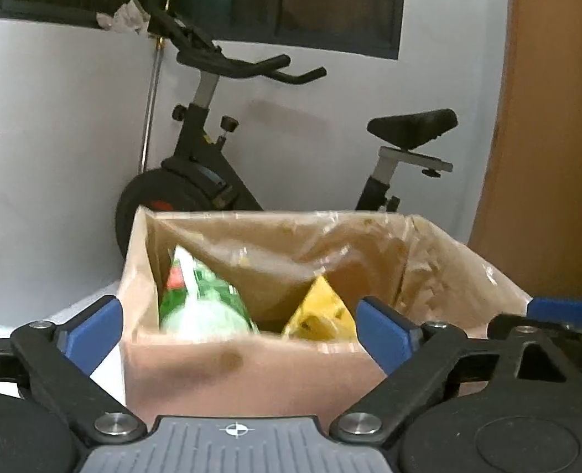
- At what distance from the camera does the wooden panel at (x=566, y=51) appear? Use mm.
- 582mm
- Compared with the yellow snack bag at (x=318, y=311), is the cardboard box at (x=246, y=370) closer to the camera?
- yep
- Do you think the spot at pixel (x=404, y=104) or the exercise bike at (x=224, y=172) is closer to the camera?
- the spot at pixel (x=404, y=104)
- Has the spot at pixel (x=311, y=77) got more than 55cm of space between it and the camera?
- yep
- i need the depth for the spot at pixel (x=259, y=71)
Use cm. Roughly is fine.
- 106cm
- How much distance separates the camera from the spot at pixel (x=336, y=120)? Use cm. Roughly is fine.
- 143cm
